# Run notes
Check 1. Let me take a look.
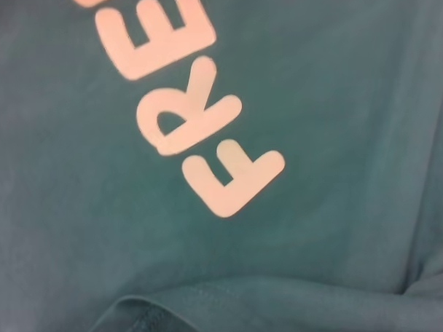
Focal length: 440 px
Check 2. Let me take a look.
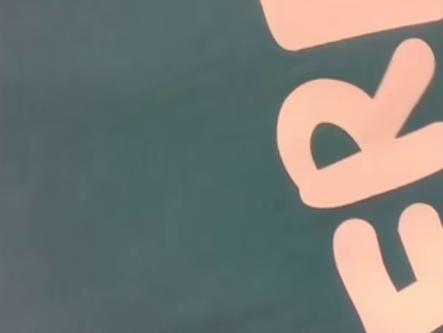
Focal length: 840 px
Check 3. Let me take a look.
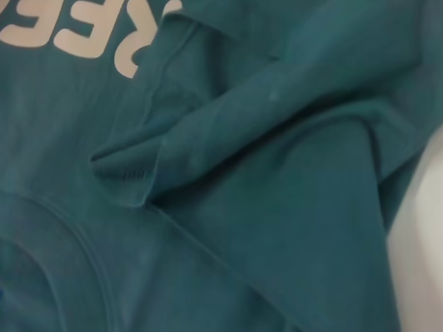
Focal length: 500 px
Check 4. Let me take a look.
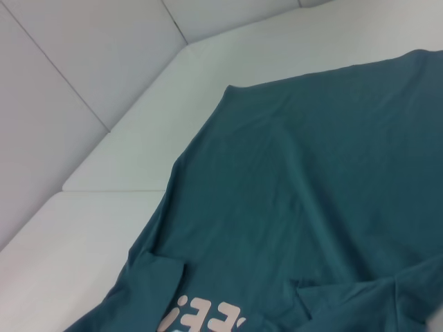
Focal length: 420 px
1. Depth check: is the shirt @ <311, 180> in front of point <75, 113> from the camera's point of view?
yes
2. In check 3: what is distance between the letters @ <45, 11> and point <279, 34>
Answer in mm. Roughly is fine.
147 mm
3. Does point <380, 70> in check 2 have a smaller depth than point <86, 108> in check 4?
yes
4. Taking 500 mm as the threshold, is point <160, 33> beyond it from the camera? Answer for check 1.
no
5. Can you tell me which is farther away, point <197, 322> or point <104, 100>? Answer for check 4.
point <104, 100>
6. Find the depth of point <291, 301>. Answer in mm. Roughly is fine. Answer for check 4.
422 mm
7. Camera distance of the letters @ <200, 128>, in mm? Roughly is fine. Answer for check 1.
210 mm
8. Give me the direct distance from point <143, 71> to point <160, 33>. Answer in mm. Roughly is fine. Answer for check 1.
21 mm
